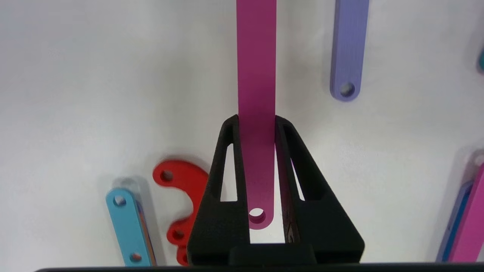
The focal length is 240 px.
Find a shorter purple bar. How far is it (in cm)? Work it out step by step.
Location: (352, 36)
Edge pixels: (333, 48), (364, 51)
Apparent size = sqrt((364 - 333)^2 + (51 - 48)^2) = 31 px
True size ≈ 2.0 cm
Depth = focal length * true size / apparent size = 240 * 2.0 / 31 = 15.5 cm
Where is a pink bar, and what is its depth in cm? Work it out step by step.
Location: (258, 95)
Edge pixels: (238, 114), (274, 114)
Apparent size = 274 - 238 = 36 px
True size ≈ 1.8 cm
Depth = focal length * true size / apparent size = 240 * 1.8 / 36 = 12.0 cm
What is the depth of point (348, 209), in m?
0.19
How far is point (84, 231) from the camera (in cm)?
19.5
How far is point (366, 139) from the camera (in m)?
0.18
